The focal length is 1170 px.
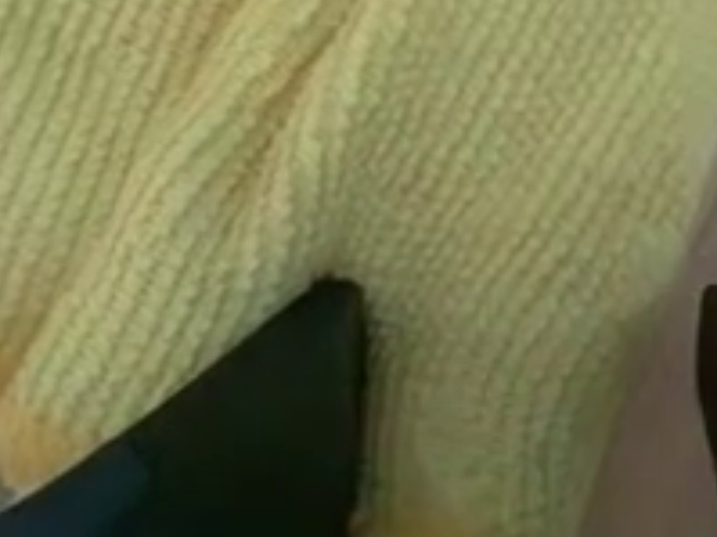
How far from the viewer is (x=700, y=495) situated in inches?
4.84

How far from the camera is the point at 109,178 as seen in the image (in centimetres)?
10.0

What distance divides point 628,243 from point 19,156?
5.2 centimetres

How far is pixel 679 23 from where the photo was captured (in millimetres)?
100

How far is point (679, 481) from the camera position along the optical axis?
0.403 ft

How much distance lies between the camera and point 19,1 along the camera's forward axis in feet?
0.321

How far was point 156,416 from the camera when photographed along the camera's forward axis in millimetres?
80

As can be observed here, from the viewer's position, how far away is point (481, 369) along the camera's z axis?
10.0cm

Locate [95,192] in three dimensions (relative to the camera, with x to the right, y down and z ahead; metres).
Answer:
(-0.022, -0.007, 0.100)

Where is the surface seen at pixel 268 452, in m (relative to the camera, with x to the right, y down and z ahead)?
(-0.006, 0.011, 0.076)

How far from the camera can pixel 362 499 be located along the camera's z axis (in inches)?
4.01

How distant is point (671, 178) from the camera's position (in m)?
0.101

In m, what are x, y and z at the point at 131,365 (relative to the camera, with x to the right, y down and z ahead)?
(-0.018, 0.008, 0.097)

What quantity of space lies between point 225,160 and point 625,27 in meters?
0.036

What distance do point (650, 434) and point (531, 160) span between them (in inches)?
1.51

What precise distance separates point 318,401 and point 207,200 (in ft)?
0.067

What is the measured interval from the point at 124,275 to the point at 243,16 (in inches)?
0.93

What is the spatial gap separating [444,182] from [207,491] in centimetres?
3.9

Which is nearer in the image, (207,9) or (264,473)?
(264,473)

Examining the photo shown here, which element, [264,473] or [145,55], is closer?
[264,473]

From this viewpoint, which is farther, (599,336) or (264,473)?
(599,336)
